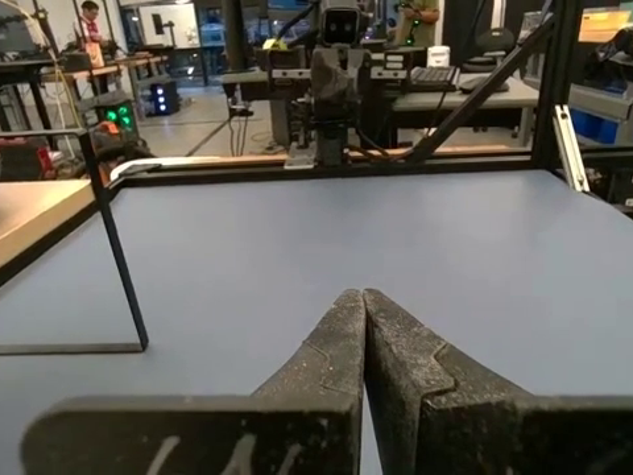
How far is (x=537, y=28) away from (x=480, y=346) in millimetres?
551

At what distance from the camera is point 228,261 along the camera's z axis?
0.481m

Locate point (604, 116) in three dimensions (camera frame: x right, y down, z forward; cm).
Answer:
(148.9, -62.3, 216.7)

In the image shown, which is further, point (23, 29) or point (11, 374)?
point (23, 29)

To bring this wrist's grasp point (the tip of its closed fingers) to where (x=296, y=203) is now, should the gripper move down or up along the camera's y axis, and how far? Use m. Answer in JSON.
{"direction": "up", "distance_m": 0.070}

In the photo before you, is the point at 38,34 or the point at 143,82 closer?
the point at 38,34

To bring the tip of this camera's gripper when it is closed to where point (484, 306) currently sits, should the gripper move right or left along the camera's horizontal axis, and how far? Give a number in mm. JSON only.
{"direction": "right", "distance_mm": 136}

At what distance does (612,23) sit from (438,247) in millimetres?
2557

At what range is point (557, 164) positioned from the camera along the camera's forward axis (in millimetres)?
702

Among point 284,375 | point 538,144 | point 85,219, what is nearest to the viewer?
point 284,375

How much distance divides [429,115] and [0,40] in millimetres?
4202

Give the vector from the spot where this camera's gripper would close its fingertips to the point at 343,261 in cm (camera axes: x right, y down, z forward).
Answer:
(1.7, 0.6, 35.5)

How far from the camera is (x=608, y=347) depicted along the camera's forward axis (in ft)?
1.029

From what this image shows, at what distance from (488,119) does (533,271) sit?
2.067 feet

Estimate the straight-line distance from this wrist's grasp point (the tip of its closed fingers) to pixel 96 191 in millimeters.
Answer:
244

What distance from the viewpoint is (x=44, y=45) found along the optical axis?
3859 millimetres

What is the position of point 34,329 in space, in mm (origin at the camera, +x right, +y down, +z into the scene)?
(-254, 83, 385)

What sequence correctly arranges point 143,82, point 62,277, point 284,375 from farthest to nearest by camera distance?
1. point 143,82
2. point 62,277
3. point 284,375

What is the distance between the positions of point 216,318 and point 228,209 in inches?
10.75

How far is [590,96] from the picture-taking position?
2.266 m

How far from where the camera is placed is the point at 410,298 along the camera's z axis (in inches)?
15.41

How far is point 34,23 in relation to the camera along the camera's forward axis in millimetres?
3815

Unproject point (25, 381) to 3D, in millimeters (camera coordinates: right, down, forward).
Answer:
(-220, 110, 323)

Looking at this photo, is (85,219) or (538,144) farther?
(538,144)

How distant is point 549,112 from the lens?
0.685 m

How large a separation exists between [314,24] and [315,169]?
0.229 m

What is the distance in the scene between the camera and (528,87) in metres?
0.935
